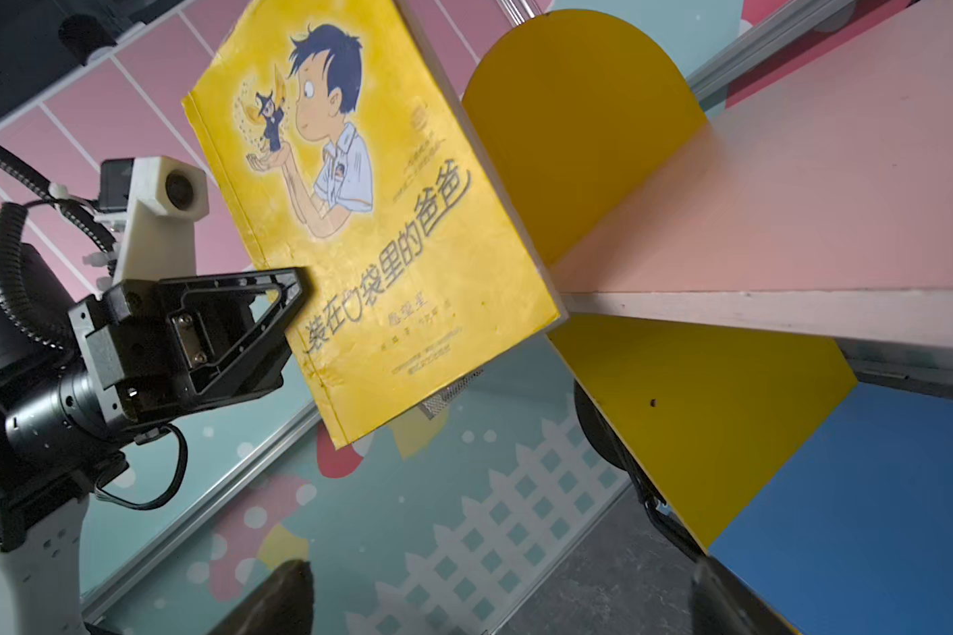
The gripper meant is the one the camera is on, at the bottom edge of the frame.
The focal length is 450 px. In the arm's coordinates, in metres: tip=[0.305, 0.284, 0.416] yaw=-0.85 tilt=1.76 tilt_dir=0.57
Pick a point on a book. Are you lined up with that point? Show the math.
Book: pixel (368, 225)
Going straight down, the gripper lands at: (508, 603)
Error right in the picture ≈ -0.010 m
Error up in the picture ≈ 0.150 m
Picture right, in the arm's axes = (cos(yaw), sin(yaw)) = (cos(-0.85), sin(-0.85)) = (0.660, -0.751)
Picture up, in the arm's axes = (-sin(yaw), cos(yaw)) = (0.751, 0.660)
Move = error right × picture right + error up × picture up = -0.010 × (0.660, -0.751) + 0.150 × (0.751, 0.660) = (0.106, 0.107) m
Target = tip + move = (0.305, 0.284) + (0.106, 0.107) = (0.411, 0.391) m
Distance to move = √(0.106² + 0.107²) = 0.151 m
Lined up (within 0.02 m)? 0.151 ≥ 0.02, so no
